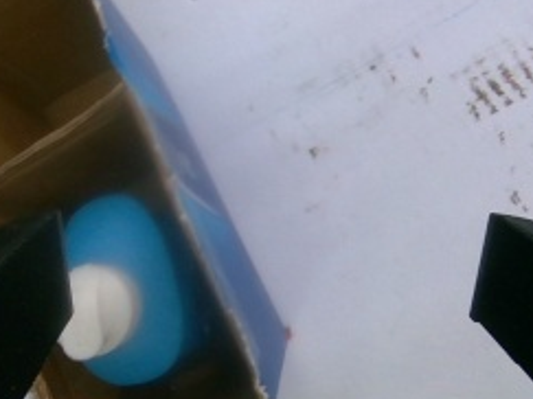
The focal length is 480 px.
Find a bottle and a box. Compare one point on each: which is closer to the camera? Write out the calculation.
Bottle: pixel (132, 332), depth ~ 18.6 cm
Box: pixel (88, 121), depth ~ 21.4 cm
Comparison: 18.6 < 21.4
Closer: bottle
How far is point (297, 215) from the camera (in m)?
0.354
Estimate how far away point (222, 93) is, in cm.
36.6
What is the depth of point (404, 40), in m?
0.348
